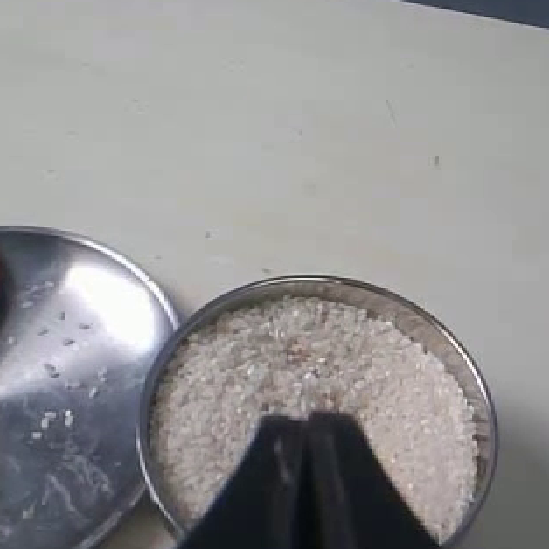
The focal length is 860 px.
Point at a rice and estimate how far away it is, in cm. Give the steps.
Pixel: (287, 355)
Opposite edges: (155, 403), (473, 425)
Size in pixels = √((473 − 155)² + (425 − 403)²) = 319 px
Actual size ≈ 12.6 cm
Depth = focal length × actual size ÷ size in pixels = 860 × 12.6 ÷ 319 = 34.0 cm
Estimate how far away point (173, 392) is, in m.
0.340
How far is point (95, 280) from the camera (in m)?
0.445
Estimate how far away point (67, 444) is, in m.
0.386
